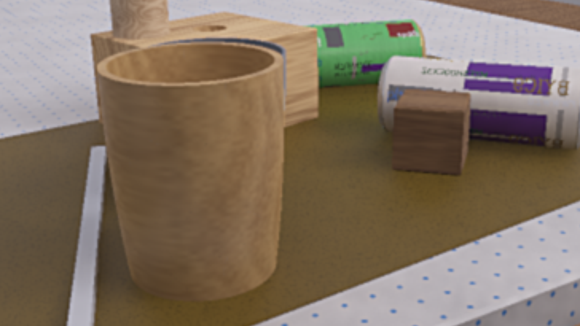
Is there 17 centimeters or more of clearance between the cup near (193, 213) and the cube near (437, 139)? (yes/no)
No.
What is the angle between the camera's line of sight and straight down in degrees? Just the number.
69
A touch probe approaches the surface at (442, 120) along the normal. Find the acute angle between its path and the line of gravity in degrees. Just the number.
89
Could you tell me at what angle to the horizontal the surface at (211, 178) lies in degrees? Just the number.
88
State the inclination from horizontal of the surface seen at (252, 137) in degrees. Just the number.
89
